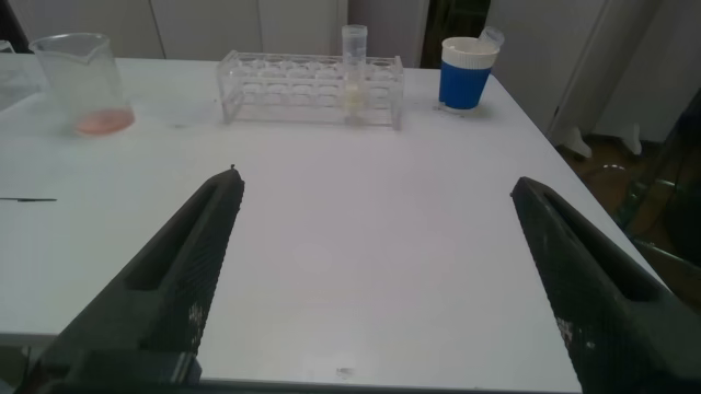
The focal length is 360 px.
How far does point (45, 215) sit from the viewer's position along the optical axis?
336 millimetres

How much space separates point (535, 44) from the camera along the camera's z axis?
1428 mm

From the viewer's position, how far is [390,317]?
0.875 ft

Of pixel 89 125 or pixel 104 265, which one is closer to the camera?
pixel 104 265

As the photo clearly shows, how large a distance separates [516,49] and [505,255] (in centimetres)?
144.1

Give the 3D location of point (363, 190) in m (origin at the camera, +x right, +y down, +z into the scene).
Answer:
(0.016, -0.010, 0.380)

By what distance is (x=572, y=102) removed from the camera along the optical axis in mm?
1547

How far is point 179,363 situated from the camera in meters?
0.062

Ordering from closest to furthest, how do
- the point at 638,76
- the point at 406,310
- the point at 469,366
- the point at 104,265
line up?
the point at 469,366 → the point at 406,310 → the point at 104,265 → the point at 638,76

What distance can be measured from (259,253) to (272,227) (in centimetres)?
3.3

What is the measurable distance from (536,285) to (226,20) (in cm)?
137.5

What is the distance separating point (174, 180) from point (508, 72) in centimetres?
153.3

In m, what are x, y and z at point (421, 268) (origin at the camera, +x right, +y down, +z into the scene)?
(0.062, 0.058, 0.303)

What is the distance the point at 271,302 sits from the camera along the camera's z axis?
0.274 meters

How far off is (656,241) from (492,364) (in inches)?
55.50

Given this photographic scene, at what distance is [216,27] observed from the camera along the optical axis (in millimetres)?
1309

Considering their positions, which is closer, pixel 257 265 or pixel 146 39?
pixel 257 265

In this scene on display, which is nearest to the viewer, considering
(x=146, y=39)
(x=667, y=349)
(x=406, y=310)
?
(x=667, y=349)

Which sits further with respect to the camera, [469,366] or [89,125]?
[89,125]

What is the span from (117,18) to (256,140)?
121.3 cm

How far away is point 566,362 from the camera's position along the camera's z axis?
24.5 cm

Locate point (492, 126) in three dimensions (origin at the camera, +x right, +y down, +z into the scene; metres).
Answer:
(0.202, -0.104, 0.496)

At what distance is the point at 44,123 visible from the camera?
47.1 cm
